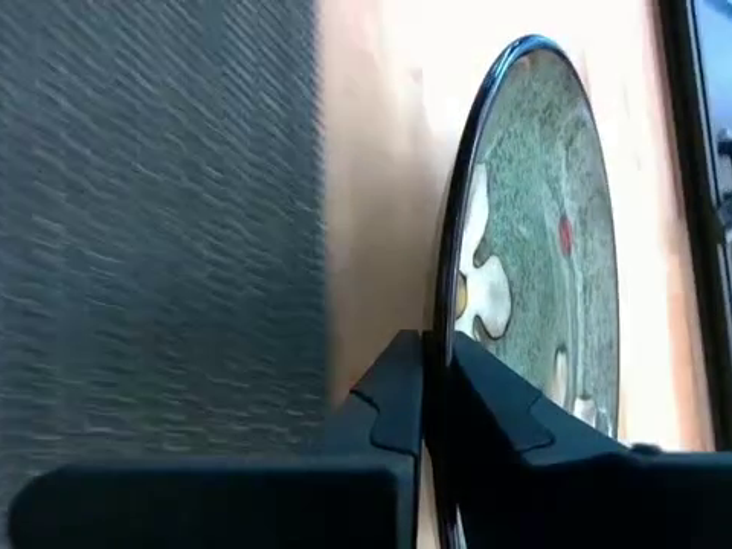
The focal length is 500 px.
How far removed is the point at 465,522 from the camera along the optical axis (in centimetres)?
7.7

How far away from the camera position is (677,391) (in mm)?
340

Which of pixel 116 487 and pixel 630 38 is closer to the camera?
pixel 116 487

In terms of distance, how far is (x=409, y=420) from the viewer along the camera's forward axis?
6.5 cm

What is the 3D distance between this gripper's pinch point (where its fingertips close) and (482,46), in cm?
23.2

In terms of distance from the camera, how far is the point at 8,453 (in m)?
0.139

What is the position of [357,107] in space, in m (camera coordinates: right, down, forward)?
(-0.004, -0.077, 0.226)

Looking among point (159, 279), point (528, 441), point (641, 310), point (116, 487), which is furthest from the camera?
point (641, 310)

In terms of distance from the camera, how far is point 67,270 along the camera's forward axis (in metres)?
0.153

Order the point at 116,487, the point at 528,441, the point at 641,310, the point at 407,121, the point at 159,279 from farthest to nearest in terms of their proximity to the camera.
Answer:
the point at 641,310 > the point at 407,121 > the point at 159,279 > the point at 528,441 > the point at 116,487

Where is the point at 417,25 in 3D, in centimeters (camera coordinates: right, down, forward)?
(2.7, -13.1, 25.6)

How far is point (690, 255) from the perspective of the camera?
375 millimetres

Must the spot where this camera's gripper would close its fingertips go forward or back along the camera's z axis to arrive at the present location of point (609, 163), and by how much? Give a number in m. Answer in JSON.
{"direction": "forward", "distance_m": 0.221}

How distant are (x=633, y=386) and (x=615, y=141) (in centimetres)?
17.1

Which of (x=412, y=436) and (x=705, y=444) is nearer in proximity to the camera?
(x=412, y=436)

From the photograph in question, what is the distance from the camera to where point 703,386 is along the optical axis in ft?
1.183

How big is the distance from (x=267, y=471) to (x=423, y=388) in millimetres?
46

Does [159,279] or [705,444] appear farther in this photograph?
[705,444]

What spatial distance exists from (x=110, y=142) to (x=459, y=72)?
7.10 inches

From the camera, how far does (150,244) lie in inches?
6.60

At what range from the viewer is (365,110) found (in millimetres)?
229

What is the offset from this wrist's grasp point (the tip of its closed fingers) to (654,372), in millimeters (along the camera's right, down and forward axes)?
(183, 49, 218)

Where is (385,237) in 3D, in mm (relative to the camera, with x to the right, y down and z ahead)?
(9, -17, 225)

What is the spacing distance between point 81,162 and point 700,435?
0.419m

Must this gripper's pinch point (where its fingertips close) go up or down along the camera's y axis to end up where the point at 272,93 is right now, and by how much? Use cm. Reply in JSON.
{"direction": "up", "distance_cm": 9.2}

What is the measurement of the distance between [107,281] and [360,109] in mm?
130

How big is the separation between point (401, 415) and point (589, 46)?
0.359 metres
